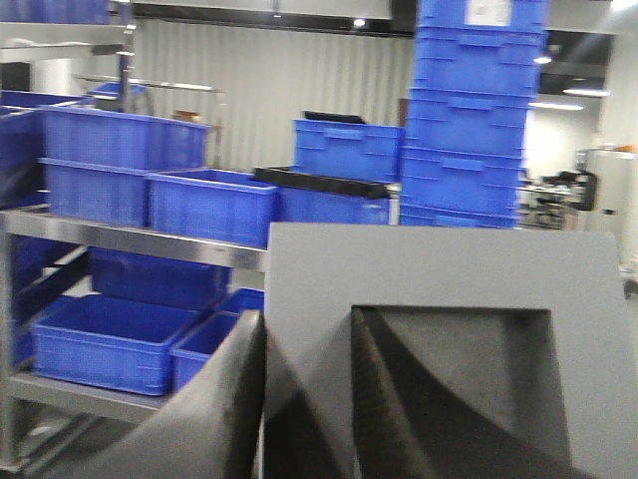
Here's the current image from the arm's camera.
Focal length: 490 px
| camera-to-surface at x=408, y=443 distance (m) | 0.07 |
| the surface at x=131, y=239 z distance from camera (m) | 1.34 |
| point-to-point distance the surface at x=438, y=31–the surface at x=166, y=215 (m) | 0.87 |
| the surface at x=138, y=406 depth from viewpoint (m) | 1.42 |
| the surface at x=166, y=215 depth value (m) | 1.40 |
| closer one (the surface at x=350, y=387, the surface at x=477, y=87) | surface at x=350, y=387 |
